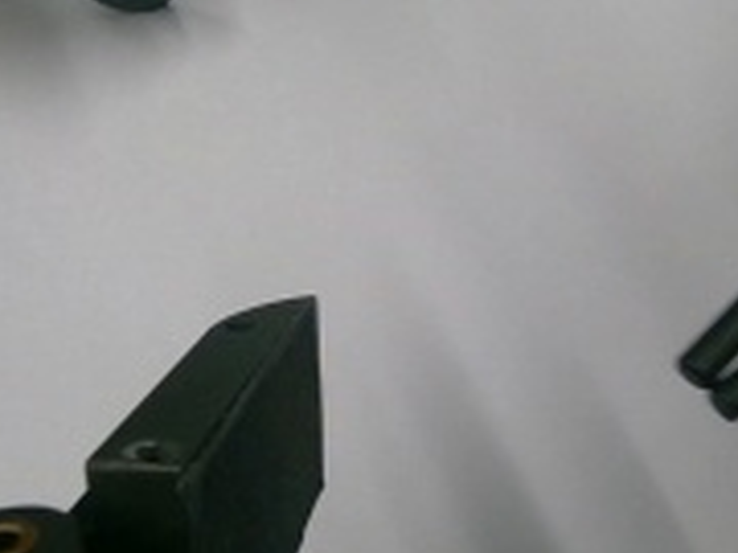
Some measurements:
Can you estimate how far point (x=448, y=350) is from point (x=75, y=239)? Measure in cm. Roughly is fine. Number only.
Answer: 8
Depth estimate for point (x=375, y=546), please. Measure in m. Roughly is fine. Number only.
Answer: 0.14
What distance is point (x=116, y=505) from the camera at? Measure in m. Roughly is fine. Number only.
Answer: 0.07
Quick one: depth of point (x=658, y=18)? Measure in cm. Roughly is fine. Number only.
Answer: 18
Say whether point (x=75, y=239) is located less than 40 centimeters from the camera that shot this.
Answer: yes
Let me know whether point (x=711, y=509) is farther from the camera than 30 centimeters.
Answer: no
